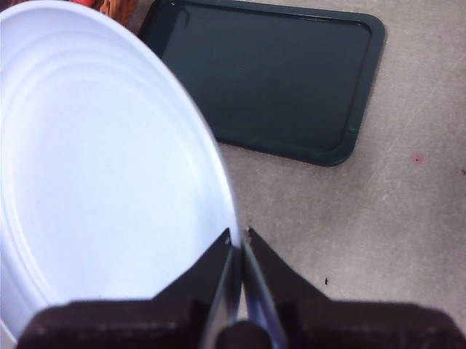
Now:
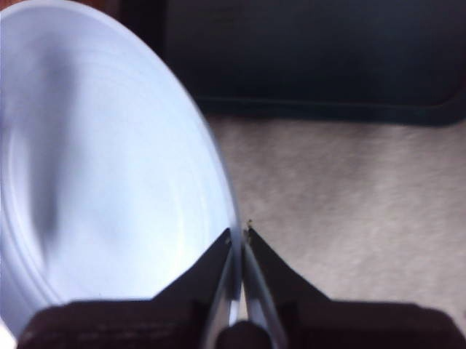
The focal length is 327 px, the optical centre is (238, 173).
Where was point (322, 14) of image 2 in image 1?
[266, 91]
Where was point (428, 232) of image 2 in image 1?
[307, 227]
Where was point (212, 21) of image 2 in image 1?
[195, 76]
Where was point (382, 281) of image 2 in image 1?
hidden
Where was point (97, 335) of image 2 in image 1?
on the gripper
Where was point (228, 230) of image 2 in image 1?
on the gripper
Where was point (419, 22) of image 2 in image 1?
[317, 108]
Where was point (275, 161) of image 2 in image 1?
hidden
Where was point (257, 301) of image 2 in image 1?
on the gripper
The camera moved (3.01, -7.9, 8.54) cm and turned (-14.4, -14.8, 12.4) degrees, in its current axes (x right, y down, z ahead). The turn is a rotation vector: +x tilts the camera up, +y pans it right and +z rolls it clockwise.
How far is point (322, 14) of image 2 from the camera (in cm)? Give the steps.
Same point in image 1: (266, 91)
Lens distortion: small
Corrected for the turn = (266, 91) rotated by (14.4, 14.8, -12.4) degrees = (331, -27)
Shift in y = -27 − 14 = -41 px
Pixels from centre = -27 − 173 = -200 px
Depth = (focal length × move down − pixels from centre × move ahead) ÷ shift = (327 × (-7.9) − (-200) × 8.54) ÷ (-41) = (-2583.3 − (-1708)) ÷ (-41) = -875.3 ÷ (-41) = 21.3 cm
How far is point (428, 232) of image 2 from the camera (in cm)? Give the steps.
Same point in image 1: (307, 227)
Lens distortion: small
Corrected for the turn = (307, 227) rotated by (14.4, 14.8, -12.4) degrees = (404, 118)
Shift in y = 118 − 232 = -114 px
Pixels from centre = 118 − 173 = -55 px
Depth = (focal length × move down − pixels from centre × move ahead) ÷ shift = (327 × (-7.9) − (-55) × 8.54) ÷ (-114) = (-2583.3 − (-469.7)) ÷ (-114) = -2113.6 ÷ (-114) = 18.5 cm
